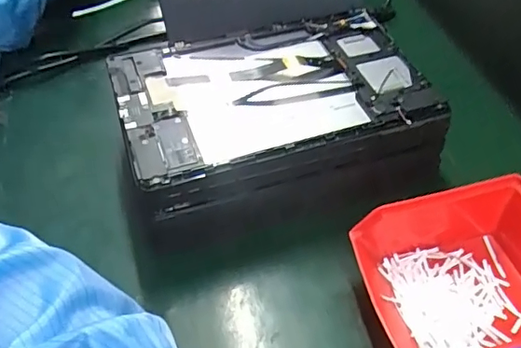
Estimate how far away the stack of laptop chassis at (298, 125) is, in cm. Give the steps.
Endpoints: (127, 166), (446, 101)
Real span ≈ 27.4 cm
Span in the image = √((446 - 127)² + (166 - 101)²) = 326 px
Focal length ≈ 530 px
Depth = focal length · real span / span in the image = 530 · 27.4 / 326 = 44.5 cm
